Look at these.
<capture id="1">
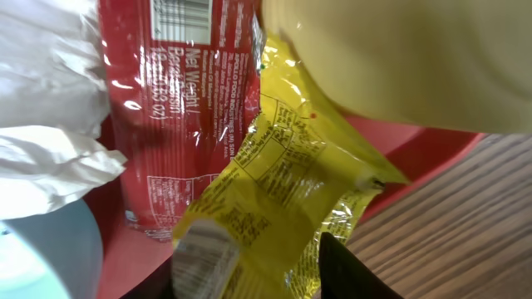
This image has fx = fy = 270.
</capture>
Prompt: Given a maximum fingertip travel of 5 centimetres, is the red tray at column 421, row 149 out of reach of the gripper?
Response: Yep

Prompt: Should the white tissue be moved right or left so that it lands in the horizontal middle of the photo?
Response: Right

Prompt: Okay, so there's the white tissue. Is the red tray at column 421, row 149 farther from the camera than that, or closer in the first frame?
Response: Farther

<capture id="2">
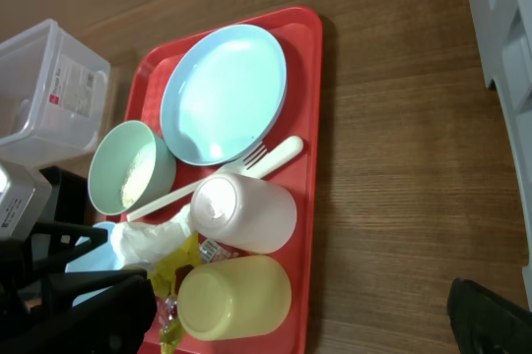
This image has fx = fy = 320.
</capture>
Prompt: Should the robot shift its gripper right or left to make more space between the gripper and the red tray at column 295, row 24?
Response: Right

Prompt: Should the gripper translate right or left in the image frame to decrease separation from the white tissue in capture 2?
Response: Left

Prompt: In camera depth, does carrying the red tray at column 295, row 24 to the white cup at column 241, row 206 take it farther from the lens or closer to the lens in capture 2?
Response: Closer

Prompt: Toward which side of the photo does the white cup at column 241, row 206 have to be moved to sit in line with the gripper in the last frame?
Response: Right

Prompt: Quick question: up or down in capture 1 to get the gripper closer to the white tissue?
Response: Up

